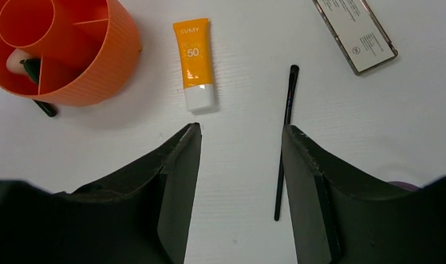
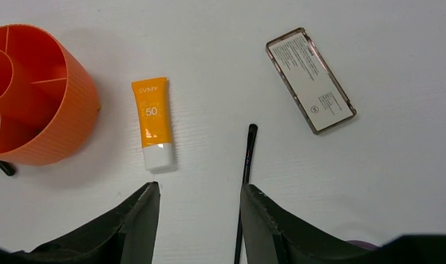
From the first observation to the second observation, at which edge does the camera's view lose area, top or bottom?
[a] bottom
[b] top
a
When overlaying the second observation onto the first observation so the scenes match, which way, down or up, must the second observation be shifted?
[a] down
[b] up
b
